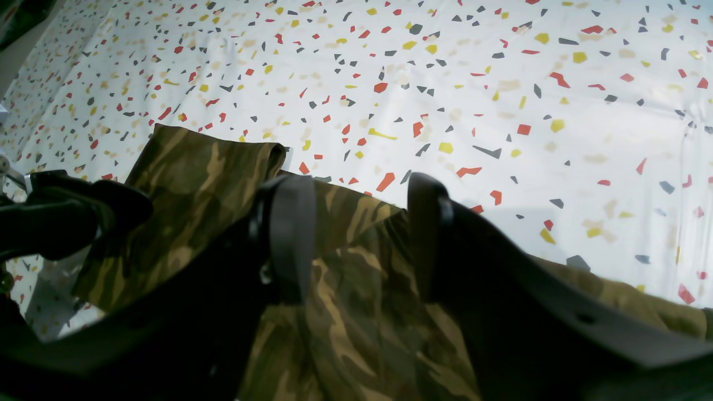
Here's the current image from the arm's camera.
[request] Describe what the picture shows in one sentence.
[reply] A camouflage-patterned piece of fabric lies on a white surface speckled with red, yellow and grey chips, with dark gripper fingers in the foreground.
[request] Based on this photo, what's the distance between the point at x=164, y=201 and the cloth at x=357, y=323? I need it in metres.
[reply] 0.246
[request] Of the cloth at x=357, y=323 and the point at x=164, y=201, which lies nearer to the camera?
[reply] cloth at x=357, y=323
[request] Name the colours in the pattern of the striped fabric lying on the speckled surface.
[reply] It's camouflage, not striped: brown and dark green.
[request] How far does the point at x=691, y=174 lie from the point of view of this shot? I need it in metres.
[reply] 0.204
